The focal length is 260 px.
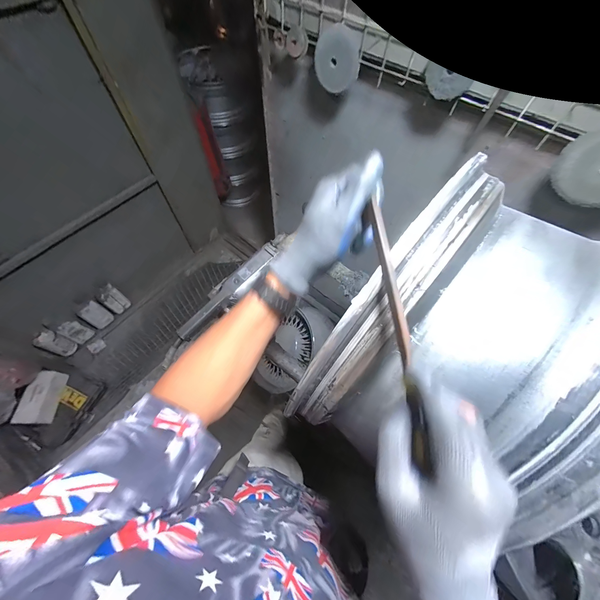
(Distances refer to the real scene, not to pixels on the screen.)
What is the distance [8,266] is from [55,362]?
1.618 ft

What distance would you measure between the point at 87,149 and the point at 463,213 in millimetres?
1640

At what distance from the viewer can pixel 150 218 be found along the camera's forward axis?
124.8cm

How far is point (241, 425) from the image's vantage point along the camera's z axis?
108.6 cm

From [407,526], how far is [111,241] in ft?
4.57

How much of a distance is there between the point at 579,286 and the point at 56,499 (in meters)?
0.45

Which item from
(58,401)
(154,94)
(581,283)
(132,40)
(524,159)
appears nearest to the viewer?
(581,283)

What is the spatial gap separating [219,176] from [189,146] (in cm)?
24.6

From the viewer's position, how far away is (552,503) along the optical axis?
8.43 inches

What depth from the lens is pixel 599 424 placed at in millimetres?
209

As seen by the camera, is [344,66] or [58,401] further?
[58,401]

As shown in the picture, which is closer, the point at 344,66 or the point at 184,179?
the point at 344,66

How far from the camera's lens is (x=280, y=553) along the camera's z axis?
0.27m

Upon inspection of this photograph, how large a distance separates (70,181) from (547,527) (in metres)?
1.90

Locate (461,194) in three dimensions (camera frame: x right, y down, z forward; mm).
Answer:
(174, -113, 284)

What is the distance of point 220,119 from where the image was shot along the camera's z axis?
4.318ft

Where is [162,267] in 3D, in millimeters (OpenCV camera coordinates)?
(-753, -176, 1446)

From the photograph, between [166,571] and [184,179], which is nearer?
[166,571]

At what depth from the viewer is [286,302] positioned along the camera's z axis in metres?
0.30

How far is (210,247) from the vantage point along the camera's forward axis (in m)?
1.57

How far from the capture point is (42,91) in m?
0.93

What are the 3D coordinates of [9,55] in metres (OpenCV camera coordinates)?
(-0.843, -0.710, 0.767)

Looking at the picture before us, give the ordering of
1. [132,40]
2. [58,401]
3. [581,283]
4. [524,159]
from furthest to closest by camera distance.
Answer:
[58,401]
[132,40]
[524,159]
[581,283]
